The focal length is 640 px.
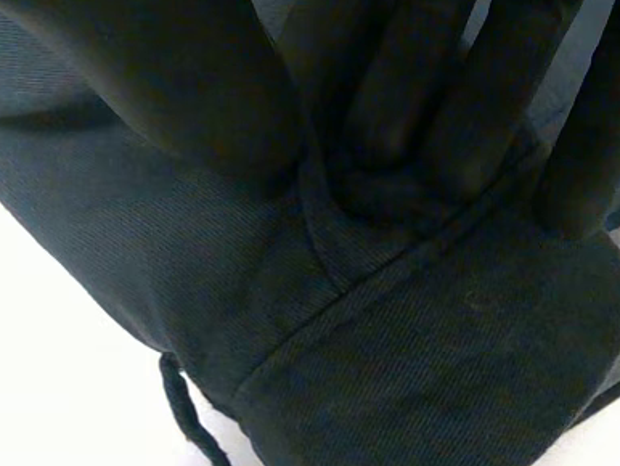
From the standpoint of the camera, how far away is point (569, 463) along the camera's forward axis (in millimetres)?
183

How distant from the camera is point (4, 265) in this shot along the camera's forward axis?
21.3 cm

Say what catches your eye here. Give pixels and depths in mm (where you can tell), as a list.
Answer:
- dark garment (426,368)
- white table (7,449): 193 mm

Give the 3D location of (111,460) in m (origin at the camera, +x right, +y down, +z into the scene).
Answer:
(-0.057, 0.066, 0.192)

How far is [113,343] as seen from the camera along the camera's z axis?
0.205m

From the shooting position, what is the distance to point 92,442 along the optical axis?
0.636ft

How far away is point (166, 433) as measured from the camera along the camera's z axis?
0.196 metres

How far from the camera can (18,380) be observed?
0.655 feet

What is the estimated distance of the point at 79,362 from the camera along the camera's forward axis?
0.662 feet

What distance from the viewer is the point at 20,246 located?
8.50 inches

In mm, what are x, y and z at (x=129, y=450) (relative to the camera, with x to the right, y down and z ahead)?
(-53, 64, 193)
